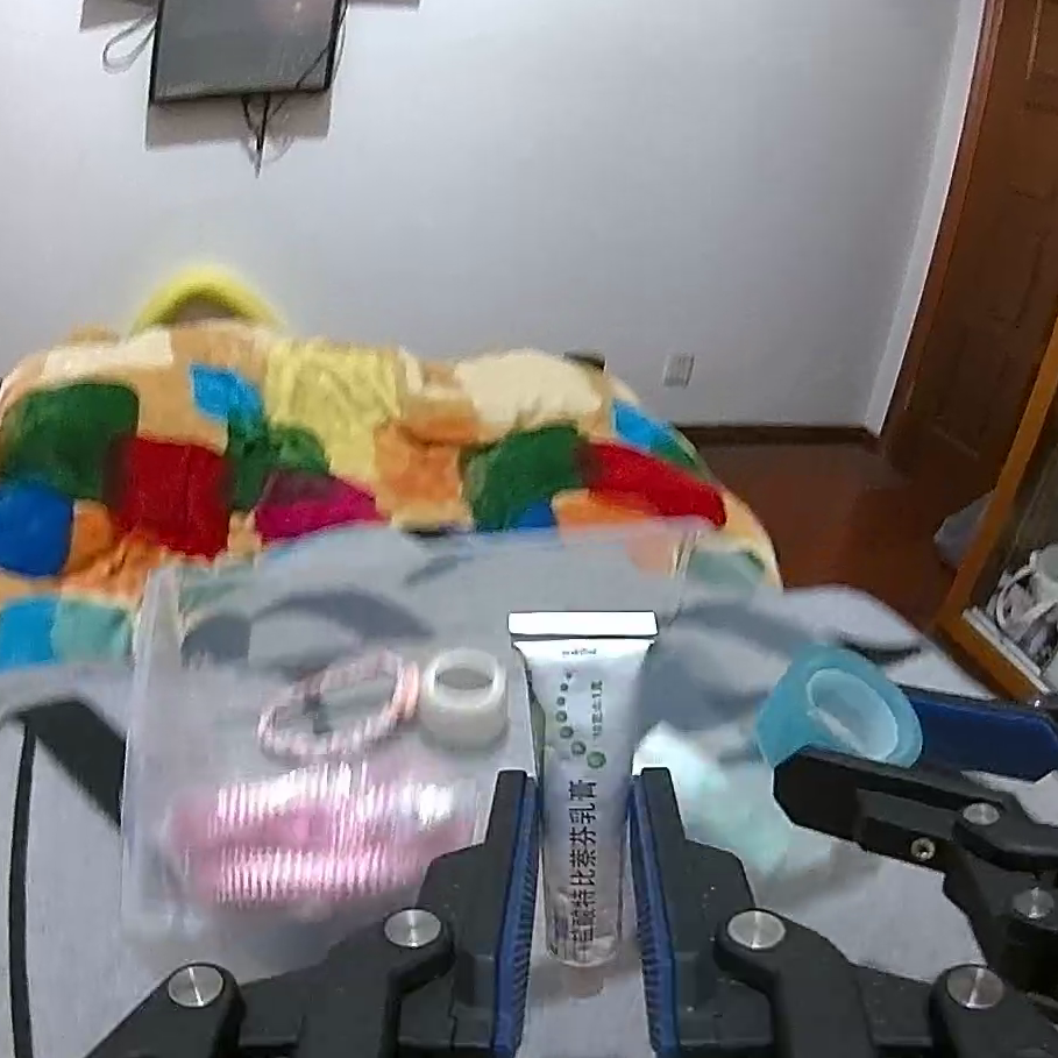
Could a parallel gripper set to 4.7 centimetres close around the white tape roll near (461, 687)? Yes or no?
yes
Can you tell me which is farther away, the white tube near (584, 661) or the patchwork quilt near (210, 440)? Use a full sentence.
Between the white tube near (584, 661) and the patchwork quilt near (210, 440), the more distant from the lens is the patchwork quilt.
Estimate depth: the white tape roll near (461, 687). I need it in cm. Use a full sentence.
From the viewpoint of this photo, the white tape roll near (461, 687) is 30.5 centimetres away.
